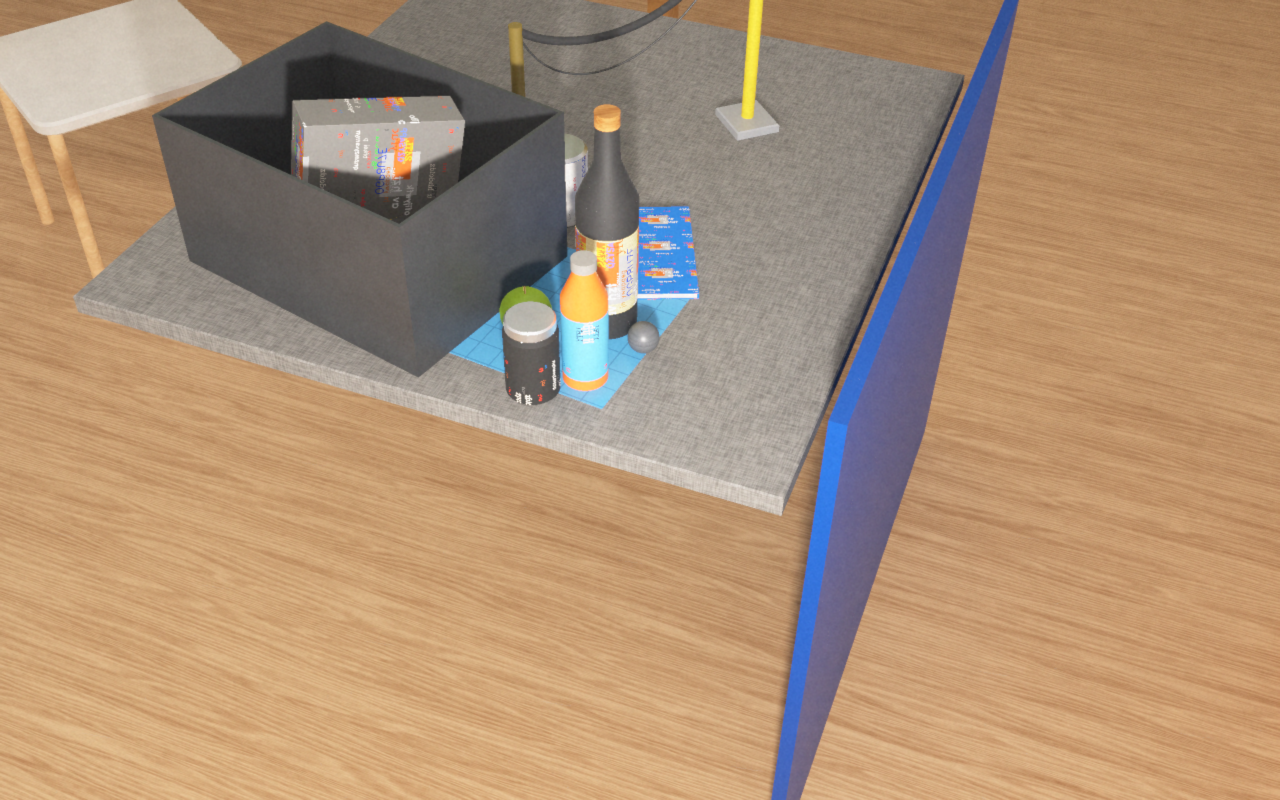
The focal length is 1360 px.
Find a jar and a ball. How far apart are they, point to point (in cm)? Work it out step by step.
Jar: at (531, 353), depth ≈ 154.4 cm
Ball: at (643, 337), depth ≈ 165.0 cm
Offset in the image plane ≈ 12.9 cm
Depth offset = 165.0 - 154.4 = 10.6 cm
Total distance = sqrt(offset in the image plane^2 + depth offset^2) = sqrt(12.9^2 + 10.6^2) = 16.7 cm
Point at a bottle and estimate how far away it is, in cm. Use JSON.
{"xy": [584, 325], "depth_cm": 155.7}
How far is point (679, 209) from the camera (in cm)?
189.1
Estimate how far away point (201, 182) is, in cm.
167.4
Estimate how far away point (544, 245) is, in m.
1.761
